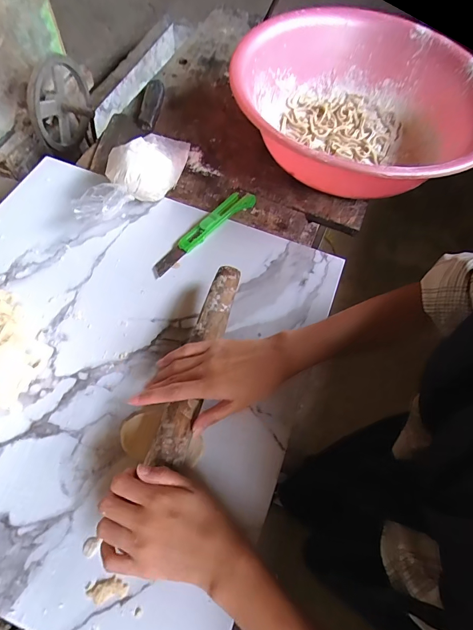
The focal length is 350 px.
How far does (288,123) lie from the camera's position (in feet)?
2.098

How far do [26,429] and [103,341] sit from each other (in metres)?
0.121

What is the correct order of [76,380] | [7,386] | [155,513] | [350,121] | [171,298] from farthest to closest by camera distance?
1. [350,121]
2. [171,298]
3. [76,380]
4. [7,386]
5. [155,513]

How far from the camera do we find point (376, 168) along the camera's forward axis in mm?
435

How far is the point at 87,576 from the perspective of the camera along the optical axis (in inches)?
13.46

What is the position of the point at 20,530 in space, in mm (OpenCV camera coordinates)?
(-208, 208, 356)

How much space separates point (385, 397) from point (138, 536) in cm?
105.4

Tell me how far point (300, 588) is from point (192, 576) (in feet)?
1.966

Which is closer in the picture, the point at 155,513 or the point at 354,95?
the point at 155,513

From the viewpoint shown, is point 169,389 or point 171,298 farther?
point 171,298

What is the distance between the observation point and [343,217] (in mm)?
549

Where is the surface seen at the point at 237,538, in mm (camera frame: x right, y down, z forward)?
(1, 194, 313)

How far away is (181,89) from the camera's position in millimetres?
648

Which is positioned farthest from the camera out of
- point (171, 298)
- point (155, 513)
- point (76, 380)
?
point (171, 298)

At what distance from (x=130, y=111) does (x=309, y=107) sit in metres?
0.334

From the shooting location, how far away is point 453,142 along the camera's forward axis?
0.617 metres

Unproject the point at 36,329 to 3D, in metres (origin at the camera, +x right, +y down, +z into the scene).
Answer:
(-0.244, 0.017, 0.441)

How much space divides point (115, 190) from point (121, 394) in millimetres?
266

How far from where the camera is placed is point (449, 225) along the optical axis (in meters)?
1.430

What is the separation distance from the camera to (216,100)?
672mm

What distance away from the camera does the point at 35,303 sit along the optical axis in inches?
17.88

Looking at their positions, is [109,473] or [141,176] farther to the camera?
[141,176]

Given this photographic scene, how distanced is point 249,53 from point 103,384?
21.38 inches
